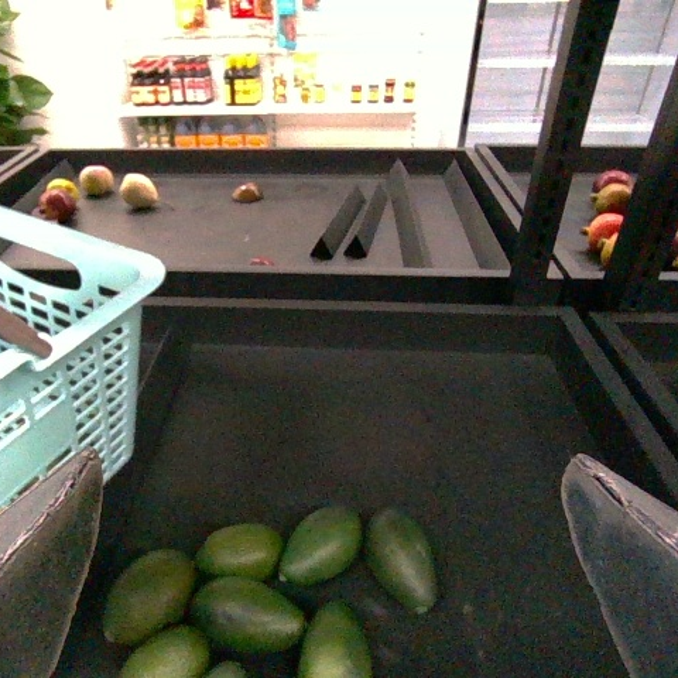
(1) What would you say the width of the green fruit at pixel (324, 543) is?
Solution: Approx. 60 mm.
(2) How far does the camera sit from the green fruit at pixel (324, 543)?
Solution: Approx. 517 mm.
